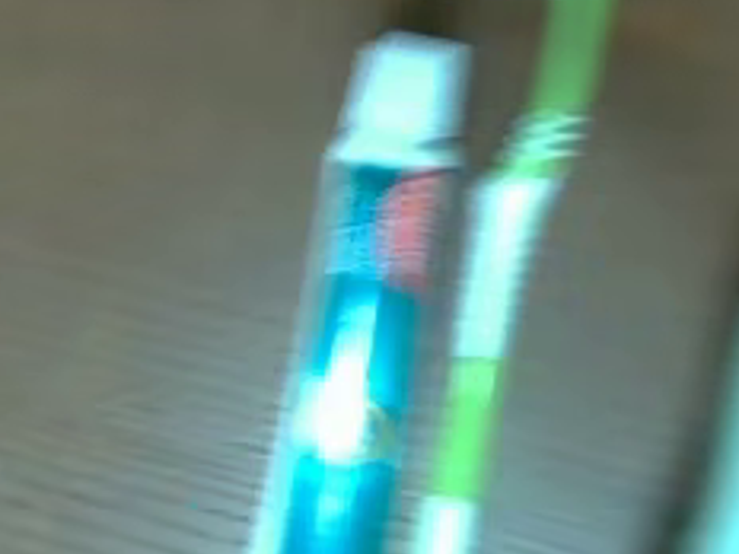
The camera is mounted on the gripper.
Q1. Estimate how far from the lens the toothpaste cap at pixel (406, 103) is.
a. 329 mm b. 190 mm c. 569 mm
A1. b.

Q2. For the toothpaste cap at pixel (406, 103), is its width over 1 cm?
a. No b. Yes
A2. b.

